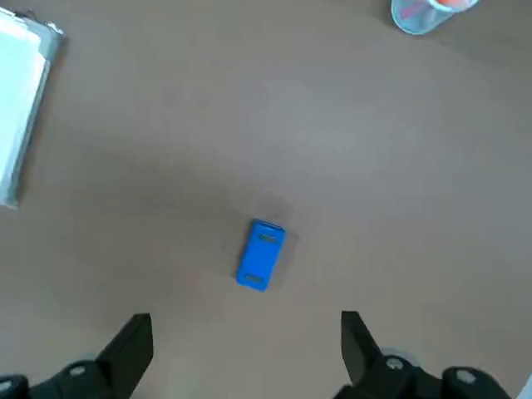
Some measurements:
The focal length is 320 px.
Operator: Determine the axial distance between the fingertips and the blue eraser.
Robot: Roughly 0.361 metres
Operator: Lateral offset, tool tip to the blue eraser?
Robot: Right: 0.007 metres
